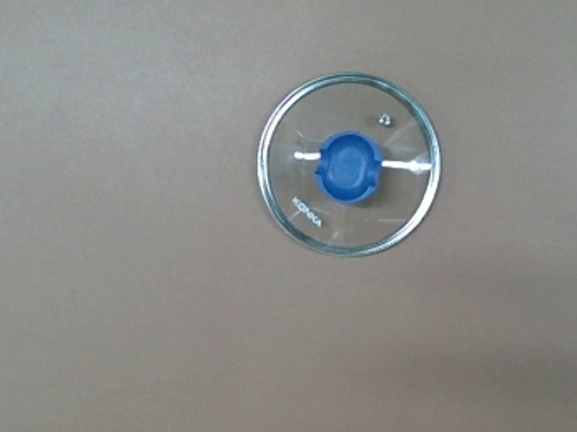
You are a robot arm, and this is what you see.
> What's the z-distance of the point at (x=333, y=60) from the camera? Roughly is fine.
24 inches
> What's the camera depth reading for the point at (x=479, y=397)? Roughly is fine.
25 inches
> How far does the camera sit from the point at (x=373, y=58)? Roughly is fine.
24 inches
